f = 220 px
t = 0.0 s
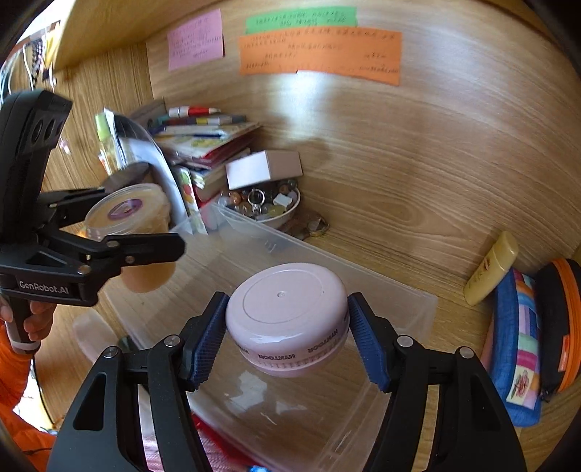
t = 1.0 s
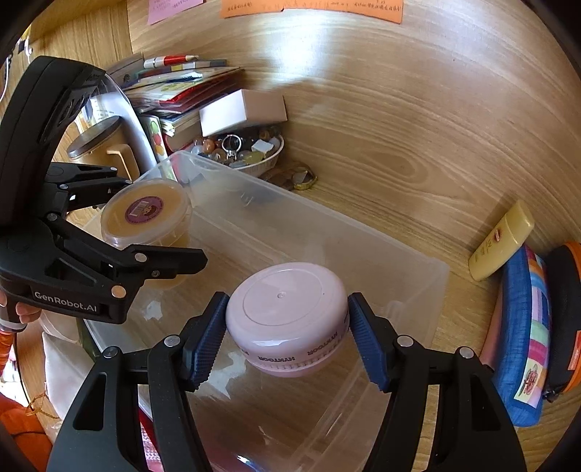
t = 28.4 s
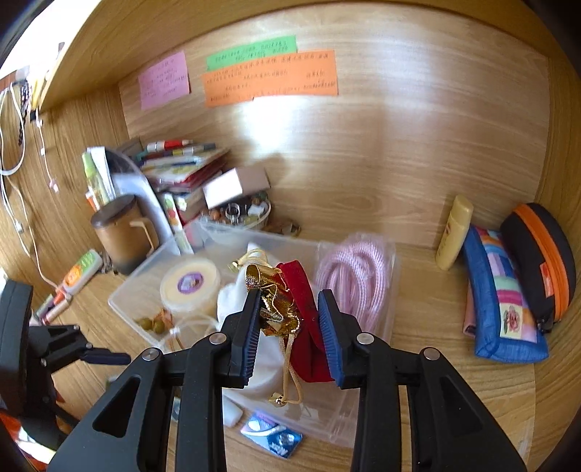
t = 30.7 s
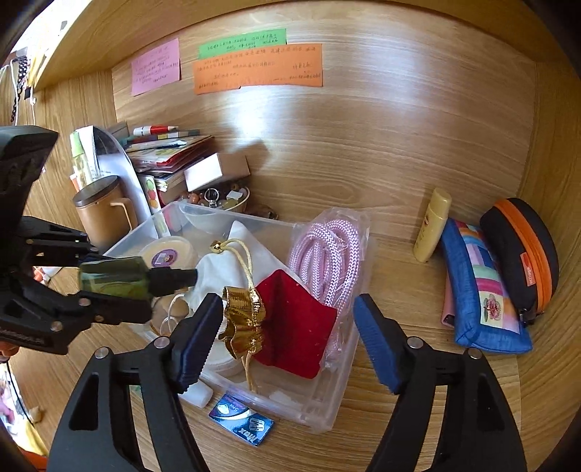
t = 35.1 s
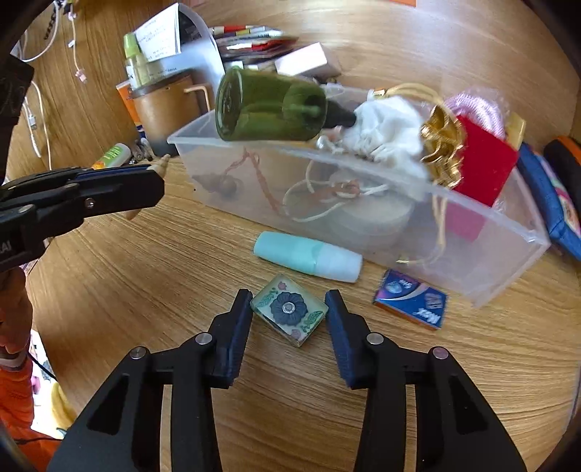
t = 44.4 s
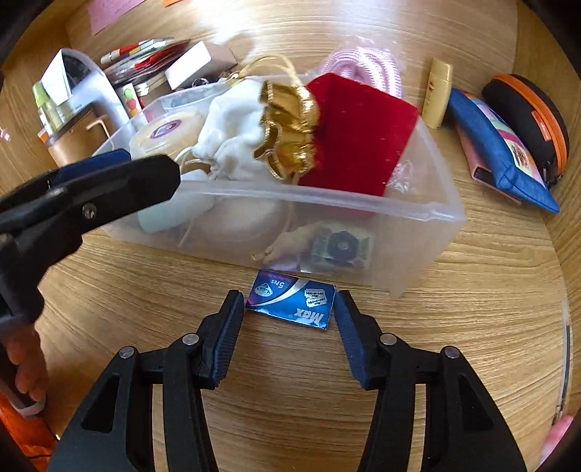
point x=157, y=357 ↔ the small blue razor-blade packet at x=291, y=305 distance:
0.075 metres.
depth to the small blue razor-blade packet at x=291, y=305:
0.121 metres.
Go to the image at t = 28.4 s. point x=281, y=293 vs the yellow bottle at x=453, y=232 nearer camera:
Point x=281, y=293.
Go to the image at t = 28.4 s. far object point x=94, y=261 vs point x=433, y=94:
Point x=94, y=261.
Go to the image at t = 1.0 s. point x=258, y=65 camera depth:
0.206 metres.
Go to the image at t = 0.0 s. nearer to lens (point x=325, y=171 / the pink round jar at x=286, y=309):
The pink round jar at x=286, y=309.
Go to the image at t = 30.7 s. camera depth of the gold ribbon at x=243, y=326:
0.123 metres.
